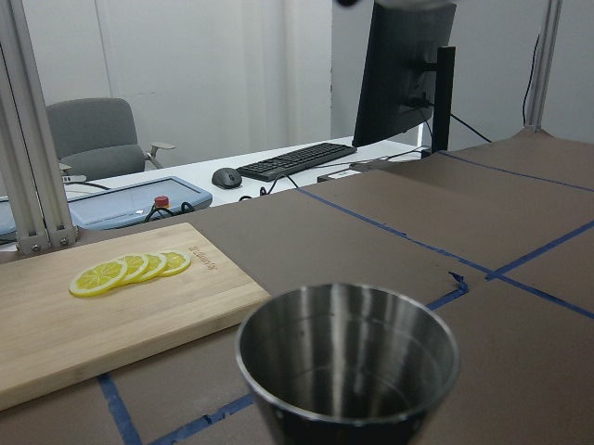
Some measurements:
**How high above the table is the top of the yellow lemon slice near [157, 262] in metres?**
0.025

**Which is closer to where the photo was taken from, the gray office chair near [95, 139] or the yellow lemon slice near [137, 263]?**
yellow lemon slice

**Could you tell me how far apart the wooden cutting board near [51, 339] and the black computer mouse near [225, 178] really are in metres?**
0.811

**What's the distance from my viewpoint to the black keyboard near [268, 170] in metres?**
1.229

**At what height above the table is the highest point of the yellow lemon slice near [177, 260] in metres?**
0.020

